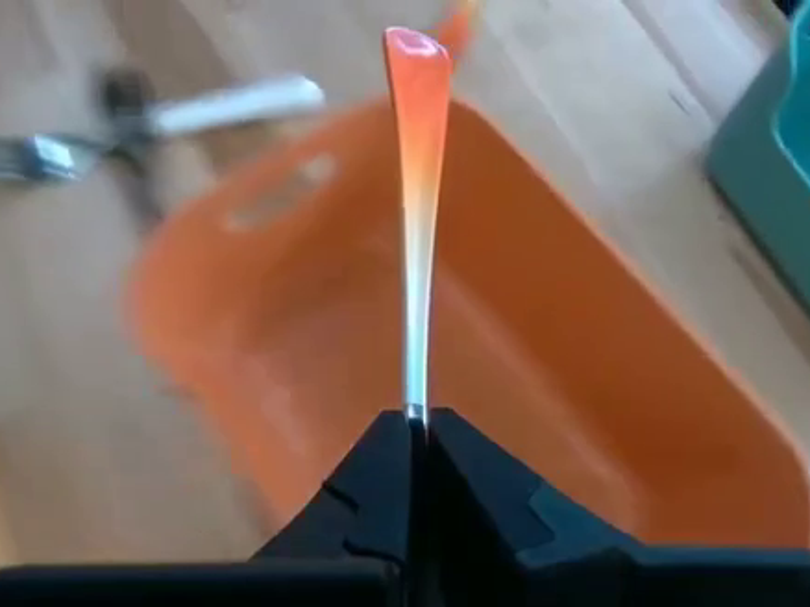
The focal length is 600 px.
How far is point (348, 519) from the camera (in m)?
0.07
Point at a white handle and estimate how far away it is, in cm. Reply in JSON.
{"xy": [278, 99], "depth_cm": 29.2}
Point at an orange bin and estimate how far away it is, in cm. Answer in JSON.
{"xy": [574, 369], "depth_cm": 24.9}
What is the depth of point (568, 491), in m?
0.24
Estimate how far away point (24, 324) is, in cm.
24.3
